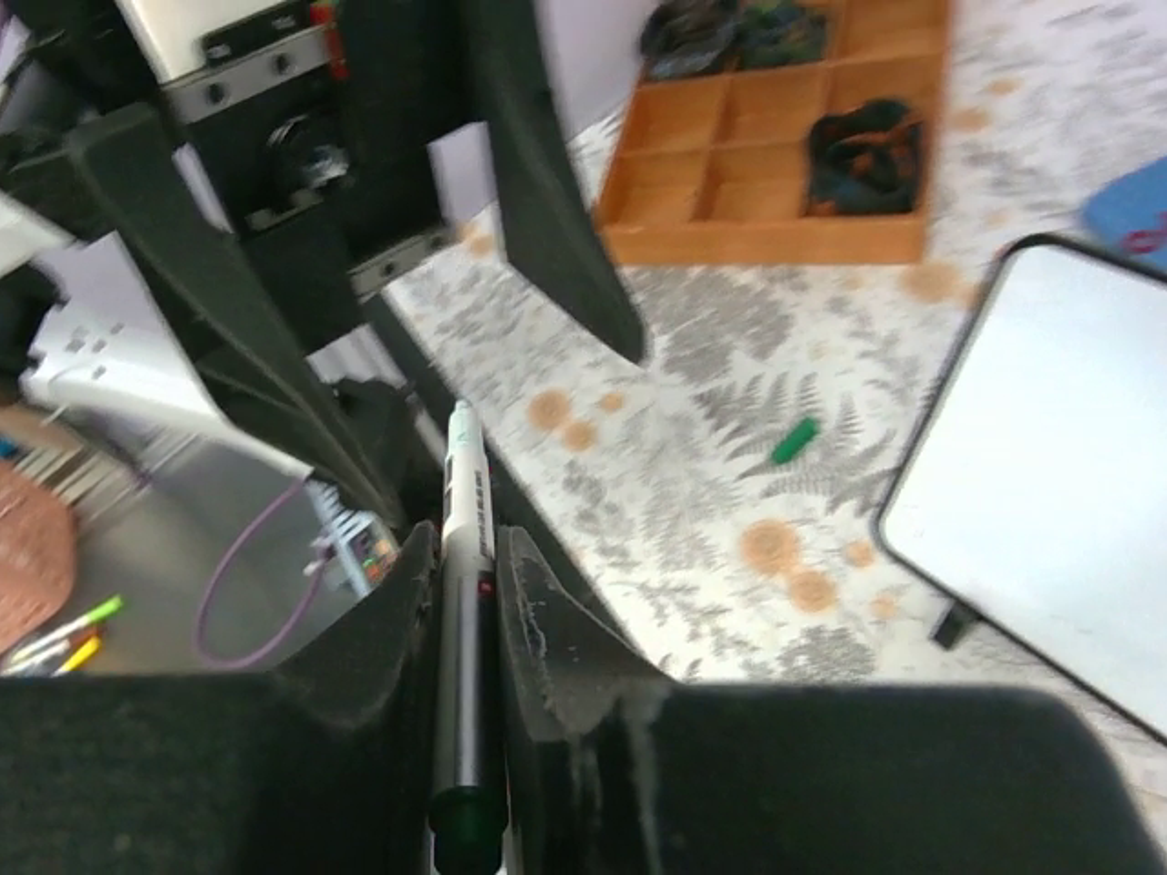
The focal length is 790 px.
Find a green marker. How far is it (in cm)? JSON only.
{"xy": [806, 429], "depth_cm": 56.4}
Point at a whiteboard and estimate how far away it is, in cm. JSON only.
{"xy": [1063, 509], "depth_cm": 39.1}
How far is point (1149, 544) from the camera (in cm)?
36.4
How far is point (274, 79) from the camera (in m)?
0.215
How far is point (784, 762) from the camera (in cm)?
3.2
